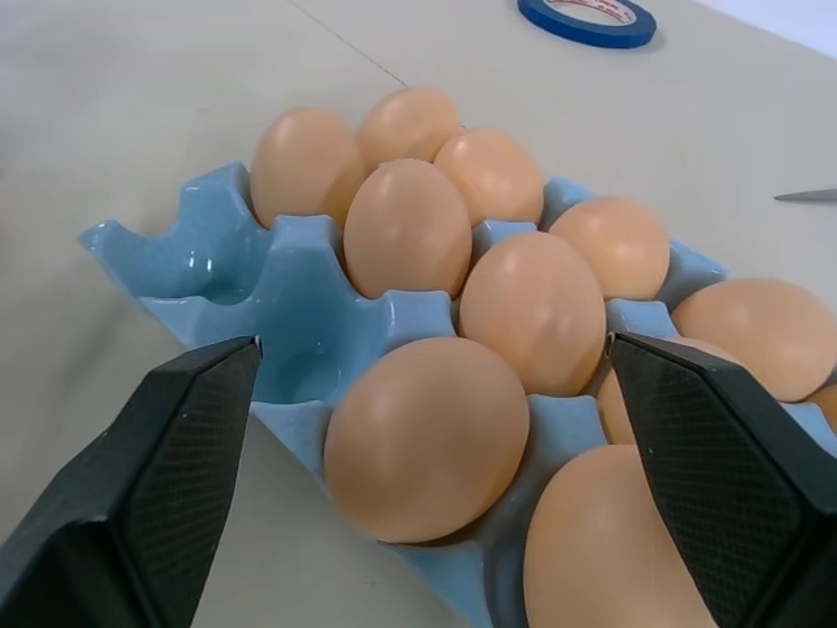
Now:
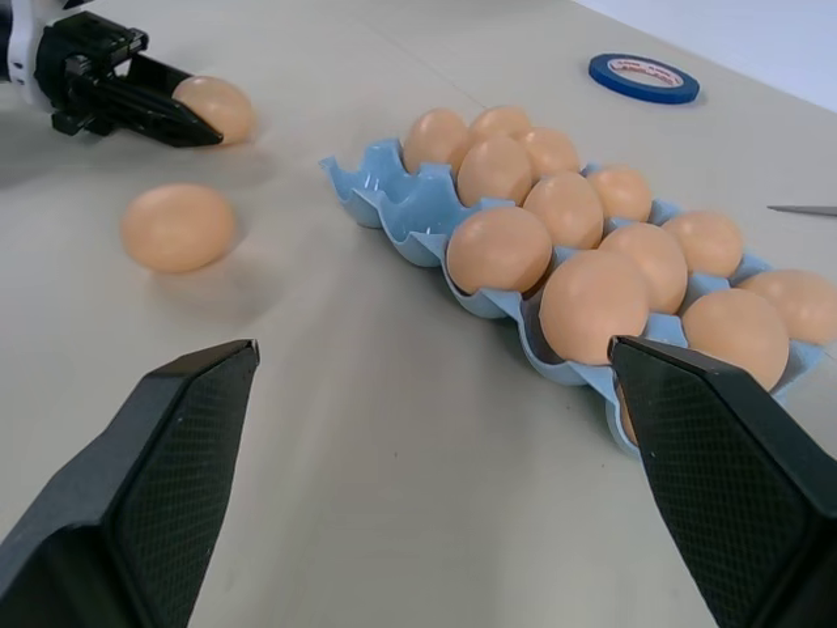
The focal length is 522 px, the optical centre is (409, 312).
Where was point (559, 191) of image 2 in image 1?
[523, 271]
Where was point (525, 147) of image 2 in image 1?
[453, 172]
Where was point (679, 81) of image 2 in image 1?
[630, 16]
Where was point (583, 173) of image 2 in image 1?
[549, 199]
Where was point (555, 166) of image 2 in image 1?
[503, 195]
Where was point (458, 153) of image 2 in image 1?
[343, 185]
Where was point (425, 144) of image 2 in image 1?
[285, 174]
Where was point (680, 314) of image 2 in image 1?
hidden
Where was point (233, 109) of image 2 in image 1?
out of view
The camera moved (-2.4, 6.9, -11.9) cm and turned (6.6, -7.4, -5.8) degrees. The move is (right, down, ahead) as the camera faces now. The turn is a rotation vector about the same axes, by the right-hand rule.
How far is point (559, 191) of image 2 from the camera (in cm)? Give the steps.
Match in image 1: (523, 271)
Lens distortion: small
Corrected for the turn = (523, 271) rotated by (-6.6, 7.4, 5.8) degrees = (597, 346)
Disparity in y = 346 − 191 = 155 px
Pixels from centre = 346 − 312 = 34 px
Depth = (focal length × move down − pixels from centre × move ahead) ÷ disparity = (522 × 6.9 − 34 × (-11.9)) ÷ 155 = (3601.8 − (-404.6)) ÷ 155 = 4006.4 ÷ 155 = 25.8 cm
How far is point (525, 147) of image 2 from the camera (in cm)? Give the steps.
Match in image 1: (453, 172)
Lens distortion: small
Corrected for the turn = (453, 172) rotated by (-6.6, 7.4, 5.8) degrees = (531, 241)
Disparity in y = 241 − 147 = 94 px
Pixels from centre = 241 − 312 = -71 px
Depth = (focal length × move down − pixels from centre × move ahead) ÷ disparity = (522 × 6.9 − (-71) × (-11.9)) ÷ 94 = (3601.8 − 844.9) ÷ 94 = 2756.9 ÷ 94 = 29.3 cm
